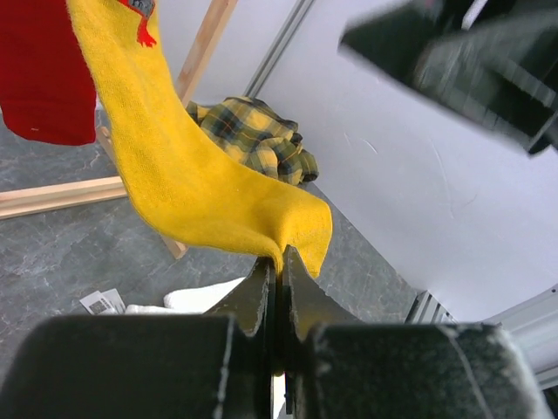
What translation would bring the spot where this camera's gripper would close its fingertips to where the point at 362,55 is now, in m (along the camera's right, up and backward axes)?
(0.046, 0.106, -0.042)

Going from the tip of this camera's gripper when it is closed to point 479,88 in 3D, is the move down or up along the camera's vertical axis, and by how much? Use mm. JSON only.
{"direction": "up", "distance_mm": 75}

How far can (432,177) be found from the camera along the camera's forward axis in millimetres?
793

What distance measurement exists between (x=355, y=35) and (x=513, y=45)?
0.253 ft

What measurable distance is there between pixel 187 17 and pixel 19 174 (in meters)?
0.41

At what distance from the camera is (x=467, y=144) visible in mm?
735

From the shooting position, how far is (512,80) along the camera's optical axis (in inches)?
6.27

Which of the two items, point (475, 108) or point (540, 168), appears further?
point (540, 168)

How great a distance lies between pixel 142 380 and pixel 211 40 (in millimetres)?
427

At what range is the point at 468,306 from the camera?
2.729 ft

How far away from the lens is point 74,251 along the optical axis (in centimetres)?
44.3

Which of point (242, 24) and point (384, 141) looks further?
point (384, 141)

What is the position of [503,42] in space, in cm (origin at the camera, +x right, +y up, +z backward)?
(9.6, 7.4, -14.8)

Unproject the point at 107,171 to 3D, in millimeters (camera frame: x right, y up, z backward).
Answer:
(-290, 65, -558)

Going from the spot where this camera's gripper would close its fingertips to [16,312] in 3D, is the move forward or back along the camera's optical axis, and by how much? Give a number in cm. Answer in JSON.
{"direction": "forward", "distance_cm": 21.7}

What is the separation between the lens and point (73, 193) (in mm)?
459

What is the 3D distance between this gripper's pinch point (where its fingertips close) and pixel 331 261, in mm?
606

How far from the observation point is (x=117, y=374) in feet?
0.10

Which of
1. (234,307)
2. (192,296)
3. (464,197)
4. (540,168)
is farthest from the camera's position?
(464,197)

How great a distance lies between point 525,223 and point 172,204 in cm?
80.4

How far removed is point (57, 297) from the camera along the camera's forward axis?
0.40 metres

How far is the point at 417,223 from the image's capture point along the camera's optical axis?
83.8cm

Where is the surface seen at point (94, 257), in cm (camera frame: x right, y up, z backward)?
(-25.3, -6.3, -45.3)

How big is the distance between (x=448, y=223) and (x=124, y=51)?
0.81m

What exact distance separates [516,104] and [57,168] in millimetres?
571

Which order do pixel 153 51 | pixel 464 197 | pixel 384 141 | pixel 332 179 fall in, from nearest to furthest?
1. pixel 153 51
2. pixel 464 197
3. pixel 384 141
4. pixel 332 179
